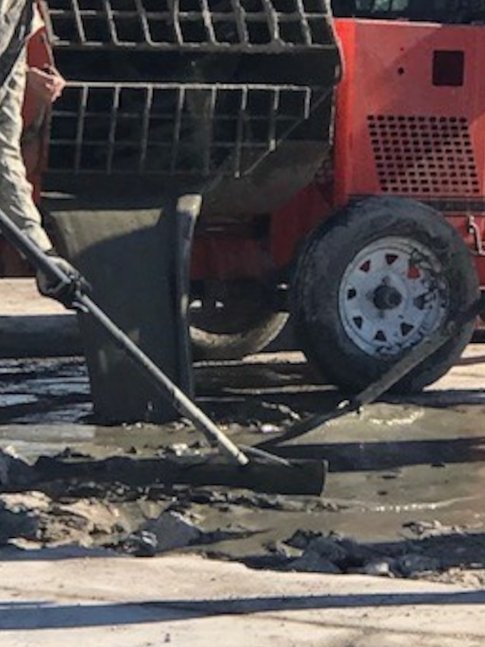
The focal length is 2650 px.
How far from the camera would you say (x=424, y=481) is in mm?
8447

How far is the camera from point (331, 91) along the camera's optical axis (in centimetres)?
972

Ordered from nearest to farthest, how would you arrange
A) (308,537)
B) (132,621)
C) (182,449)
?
1. (132,621)
2. (308,537)
3. (182,449)

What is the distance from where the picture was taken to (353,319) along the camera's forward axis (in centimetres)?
985

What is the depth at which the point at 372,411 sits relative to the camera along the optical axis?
31.5ft

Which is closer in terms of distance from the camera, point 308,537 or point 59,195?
point 308,537

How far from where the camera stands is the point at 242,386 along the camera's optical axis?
10.5 meters

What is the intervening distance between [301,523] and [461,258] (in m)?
2.42

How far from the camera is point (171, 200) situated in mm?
9441

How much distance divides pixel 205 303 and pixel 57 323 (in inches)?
59.9

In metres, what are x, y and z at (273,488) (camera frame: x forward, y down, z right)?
(7.98, 0.50, 0.09)

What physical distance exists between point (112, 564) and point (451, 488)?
1751mm

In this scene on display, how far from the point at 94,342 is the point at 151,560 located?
2.11 m

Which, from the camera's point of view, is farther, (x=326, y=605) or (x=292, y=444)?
(x=292, y=444)

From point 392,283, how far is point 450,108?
0.78 meters

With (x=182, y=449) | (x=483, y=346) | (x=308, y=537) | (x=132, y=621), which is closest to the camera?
(x=132, y=621)

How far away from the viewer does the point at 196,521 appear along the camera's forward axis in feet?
25.1

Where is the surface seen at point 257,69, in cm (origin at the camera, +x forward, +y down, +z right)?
(964, -92, 5)

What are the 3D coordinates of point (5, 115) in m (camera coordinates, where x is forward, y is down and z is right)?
(7.66, -0.60, -0.69)

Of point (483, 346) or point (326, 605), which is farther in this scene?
point (483, 346)

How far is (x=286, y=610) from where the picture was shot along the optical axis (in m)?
6.32

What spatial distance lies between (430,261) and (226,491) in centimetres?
217

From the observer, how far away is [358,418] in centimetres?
948
